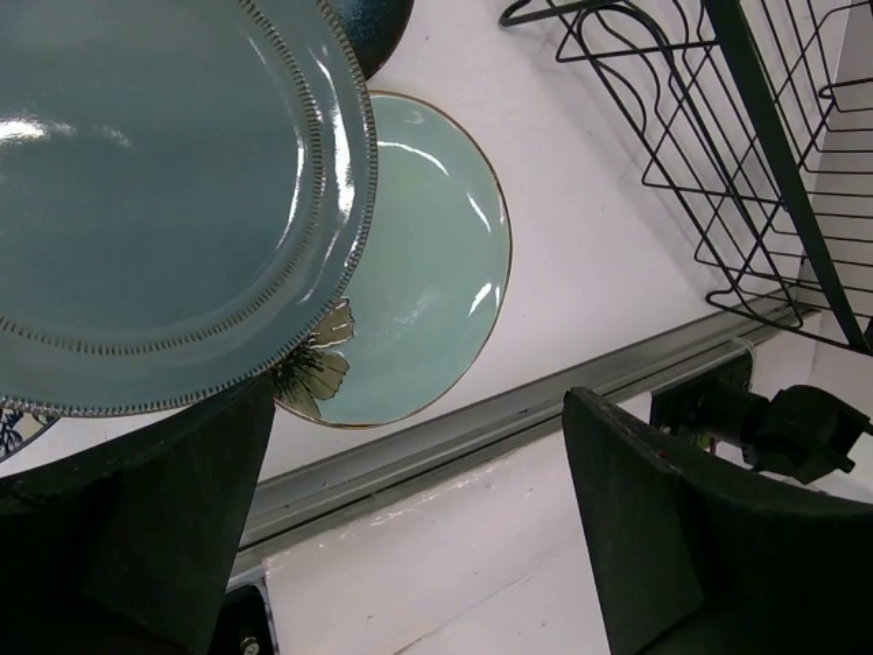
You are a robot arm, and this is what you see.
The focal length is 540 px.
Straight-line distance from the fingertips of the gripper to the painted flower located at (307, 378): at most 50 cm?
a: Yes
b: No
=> a: Yes
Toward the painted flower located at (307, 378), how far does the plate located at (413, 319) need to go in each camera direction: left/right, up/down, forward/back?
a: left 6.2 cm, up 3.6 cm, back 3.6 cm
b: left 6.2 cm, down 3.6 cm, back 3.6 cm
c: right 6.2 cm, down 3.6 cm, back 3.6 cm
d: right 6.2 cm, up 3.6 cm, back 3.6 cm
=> b: left 6.2 cm, down 3.6 cm, back 3.6 cm
